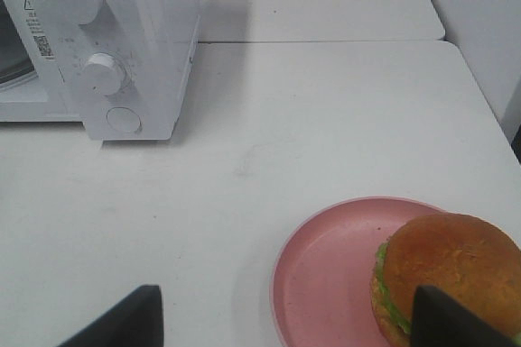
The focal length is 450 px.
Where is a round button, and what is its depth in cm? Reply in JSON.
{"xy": [123, 119], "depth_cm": 49.8}
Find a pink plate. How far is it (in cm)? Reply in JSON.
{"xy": [330, 335], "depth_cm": 36.7}
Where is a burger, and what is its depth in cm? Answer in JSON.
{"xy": [456, 252], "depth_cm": 30.3}
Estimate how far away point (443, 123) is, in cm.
56.8
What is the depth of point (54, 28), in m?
0.42
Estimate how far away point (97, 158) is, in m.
0.53
